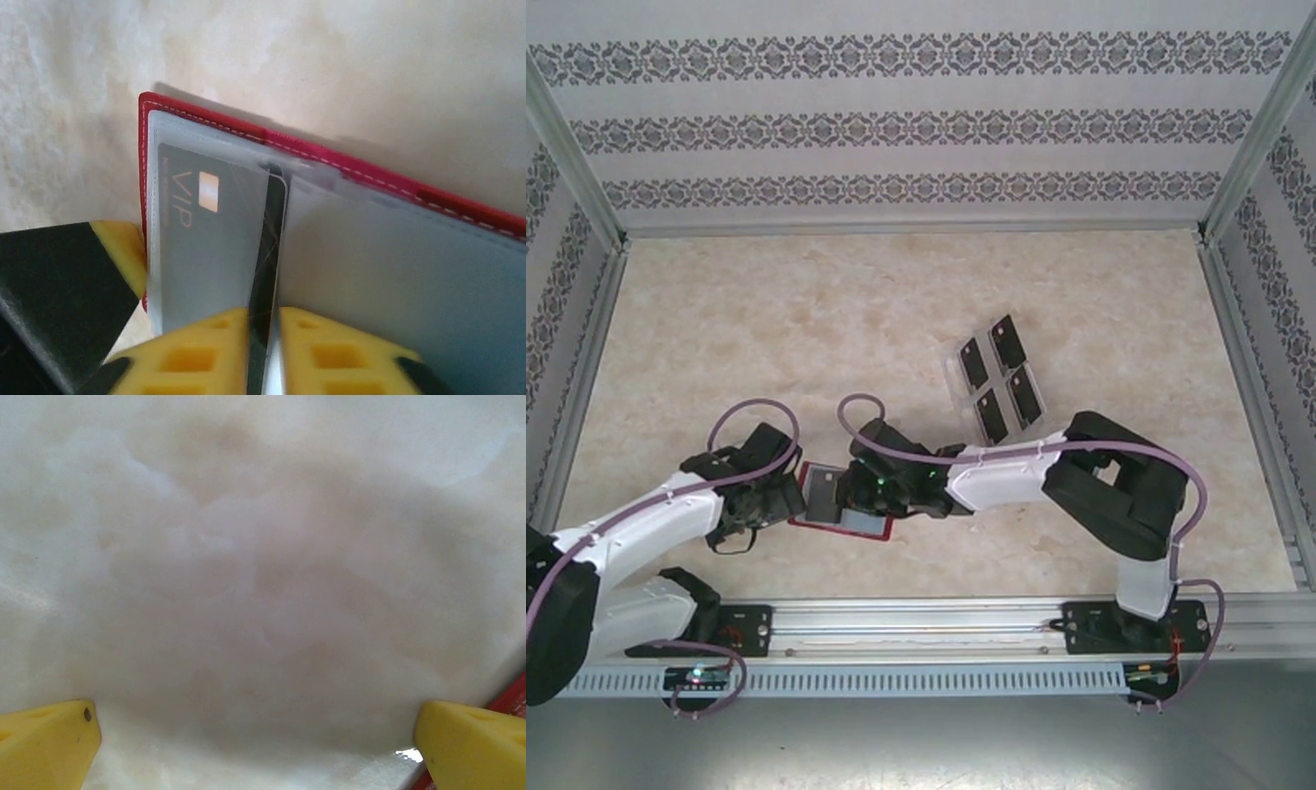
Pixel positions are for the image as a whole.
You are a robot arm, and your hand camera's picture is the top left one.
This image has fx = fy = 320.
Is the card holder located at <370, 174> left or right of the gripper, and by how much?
Best guess: 2.3 cm to the right.
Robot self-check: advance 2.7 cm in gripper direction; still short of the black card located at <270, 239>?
no
